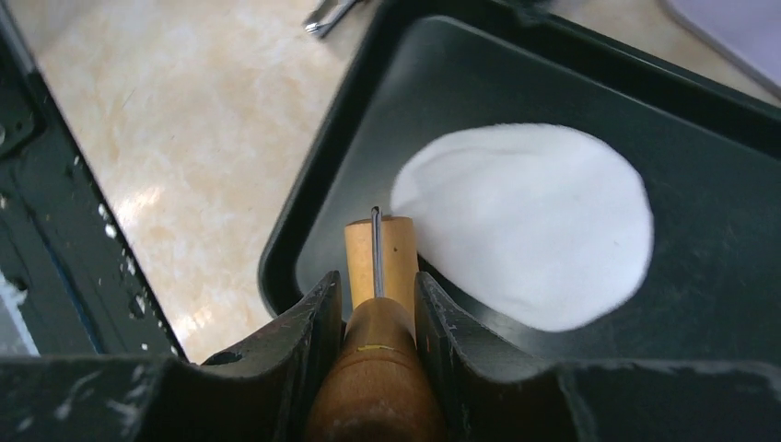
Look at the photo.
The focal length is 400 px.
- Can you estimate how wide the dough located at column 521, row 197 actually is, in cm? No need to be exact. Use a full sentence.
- The span of the dough located at column 521, row 197 from edge to edge is 15 cm.
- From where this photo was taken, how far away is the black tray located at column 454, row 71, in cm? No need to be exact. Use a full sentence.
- The distance from the camera to the black tray located at column 454, row 71 is 25 cm.
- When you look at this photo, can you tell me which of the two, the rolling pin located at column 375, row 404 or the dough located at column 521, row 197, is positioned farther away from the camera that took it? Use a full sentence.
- Ranking the rolling pin located at column 375, row 404 and the dough located at column 521, row 197 by depth, the farther comes out as the dough.
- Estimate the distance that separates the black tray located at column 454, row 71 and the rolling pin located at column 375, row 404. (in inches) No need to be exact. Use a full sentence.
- The distance of the black tray located at column 454, row 71 from the rolling pin located at column 375, row 404 is about 9 in.
